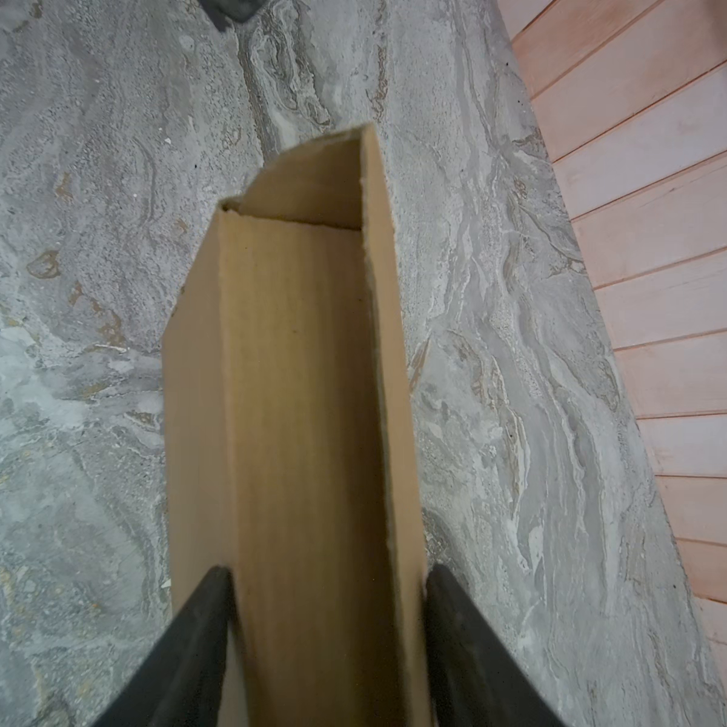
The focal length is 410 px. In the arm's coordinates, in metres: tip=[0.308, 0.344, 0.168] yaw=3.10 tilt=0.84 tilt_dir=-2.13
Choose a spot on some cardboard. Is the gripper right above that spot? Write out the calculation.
Cardboard: at (288, 395)
Spot straight below the gripper: (331, 589)
Gap right in the image ≈ -0.012 m
Gap up in the image ≈ 0.043 m
Image right, in the arm's axes = (cos(yaw), sin(yaw)) = (cos(3.10), sin(3.10)) = (-0.999, 0.042)
Image up, in the arm's axes = (-sin(yaw), cos(yaw)) = (-0.042, -0.999)
Move = gap right × image right + gap up × image up = -0.012 × (-0.999, 0.042) + 0.043 × (-0.042, -0.999) = (0.010, -0.043) m
Goal = tip + move = (0.308, 0.344) + (0.010, -0.043) = (0.318, 0.301) m
Length of the move = √(0.010² + (-0.043)²) = 0.044 m
Lined up (within 0.02 m)? 0.044 ≥ 0.02, so no
